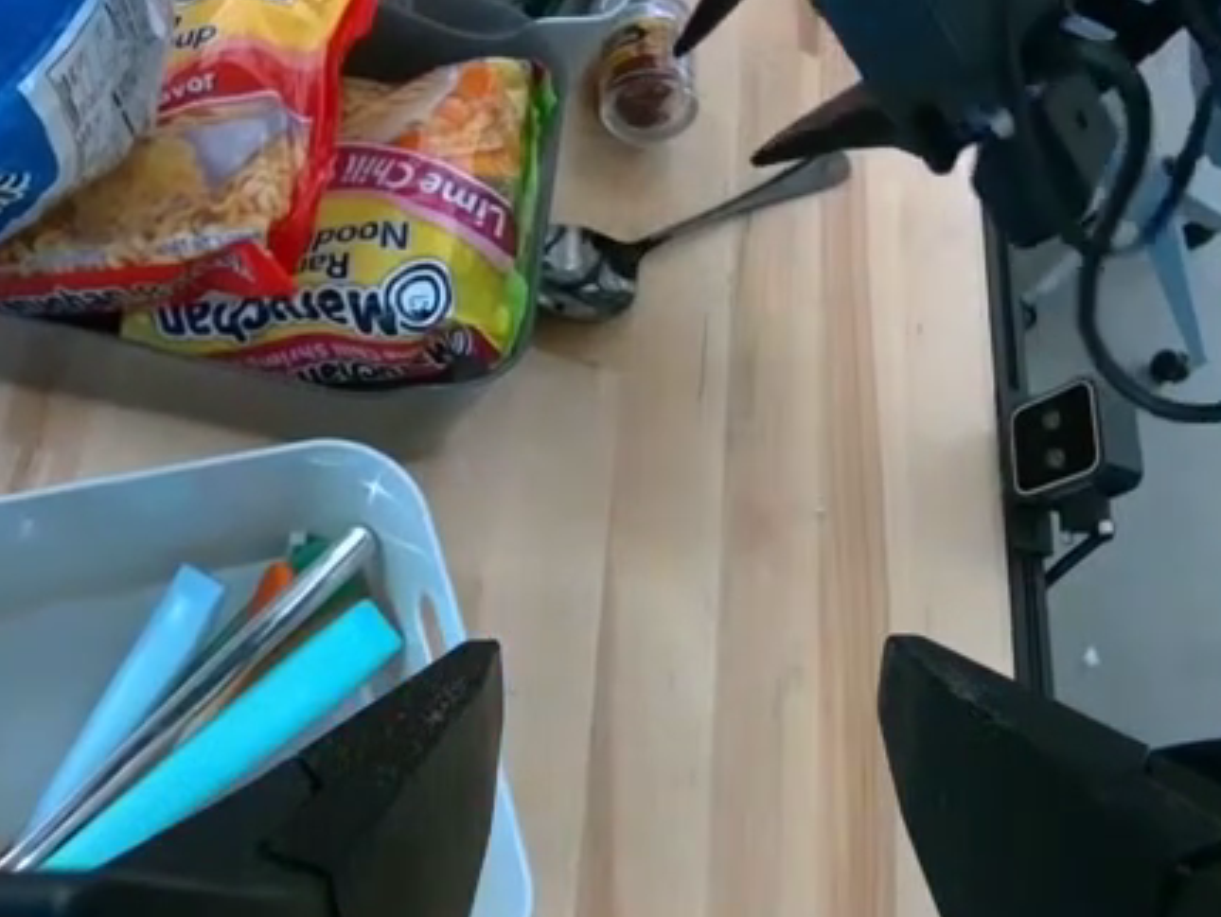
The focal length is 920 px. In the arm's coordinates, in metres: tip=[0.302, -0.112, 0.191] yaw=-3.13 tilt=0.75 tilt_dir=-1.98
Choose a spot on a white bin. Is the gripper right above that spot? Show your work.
White bin: at (69, 603)
Spot straight below the gripper: (411, 766)
Gap right in the picture ≈ -0.104 m
Gap up in the picture ≈ 0.043 m
Picture right, in the arm's axes = (cos(yaw), sin(yaw)) = (cos(-3.13), sin(-3.13)) = (-1.000, -0.012)
Picture up, in the arm's axes = (-sin(yaw), cos(yaw)) = (0.012, -1.000)
Move = gap right · picture right + gap up · picture up = -0.104 · (-1.000, -0.012) + 0.043 · (0.012, -1.000) = (0.105, -0.042) m
Target = tip + move = (0.302, -0.112) + (0.105, -0.042) = (0.407, -0.154) m
Distance to move = √(0.105² + (-0.042)²) = 0.113 m
Lined up (within 0.02 m)? 0.113 ≥ 0.02, so no
